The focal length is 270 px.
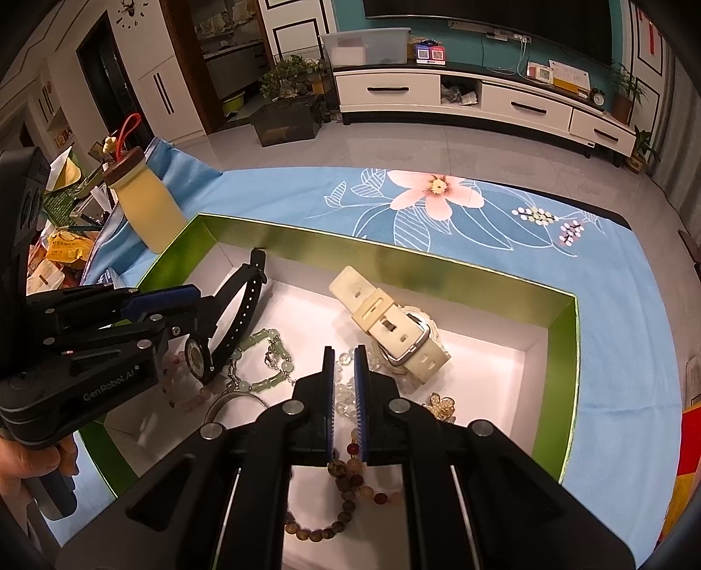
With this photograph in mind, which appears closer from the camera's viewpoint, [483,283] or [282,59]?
[483,283]

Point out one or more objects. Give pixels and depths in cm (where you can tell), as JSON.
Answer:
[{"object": "green box", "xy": [563, 342], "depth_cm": 10.3}, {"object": "black watch", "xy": [228, 316]}]

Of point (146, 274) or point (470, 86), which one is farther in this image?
point (470, 86)

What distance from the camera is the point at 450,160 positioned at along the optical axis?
1.125 meters

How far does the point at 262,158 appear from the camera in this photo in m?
1.395

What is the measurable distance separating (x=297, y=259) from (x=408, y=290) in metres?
0.078

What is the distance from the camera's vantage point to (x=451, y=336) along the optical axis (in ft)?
0.574

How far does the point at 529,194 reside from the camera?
0.252 m

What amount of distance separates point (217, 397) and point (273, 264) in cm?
11.2

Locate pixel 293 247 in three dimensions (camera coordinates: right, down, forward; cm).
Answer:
(-3.5, -2.5, 17.6)

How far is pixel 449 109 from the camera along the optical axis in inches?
47.91

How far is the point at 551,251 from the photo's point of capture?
0.680 ft

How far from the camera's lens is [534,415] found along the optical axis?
0.351 ft

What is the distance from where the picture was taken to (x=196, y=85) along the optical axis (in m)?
1.617

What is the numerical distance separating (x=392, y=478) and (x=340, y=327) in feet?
0.367

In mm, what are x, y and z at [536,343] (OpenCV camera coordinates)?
(123, 38, 141)

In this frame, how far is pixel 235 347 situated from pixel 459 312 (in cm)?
16.1
